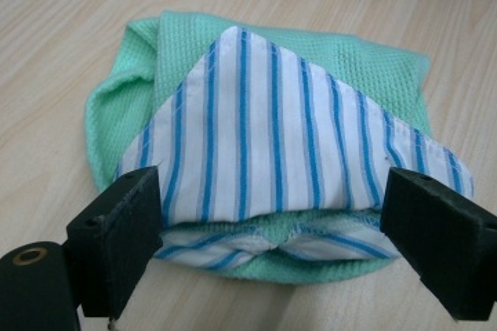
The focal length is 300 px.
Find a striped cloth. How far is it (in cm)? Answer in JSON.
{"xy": [267, 141], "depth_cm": 12.5}
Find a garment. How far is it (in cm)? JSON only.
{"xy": [300, 229], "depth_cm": 12.2}
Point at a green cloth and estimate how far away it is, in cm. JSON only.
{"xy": [167, 40], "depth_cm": 15.8}
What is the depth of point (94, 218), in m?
0.067
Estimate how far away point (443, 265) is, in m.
0.072
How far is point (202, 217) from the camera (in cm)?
11.3
